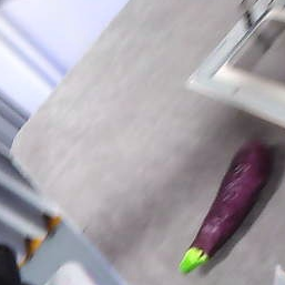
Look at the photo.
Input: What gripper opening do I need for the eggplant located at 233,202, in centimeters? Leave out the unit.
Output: 3.9
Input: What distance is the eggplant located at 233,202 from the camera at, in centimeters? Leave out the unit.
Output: 53.9
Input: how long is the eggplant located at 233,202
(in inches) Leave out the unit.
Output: 5.9
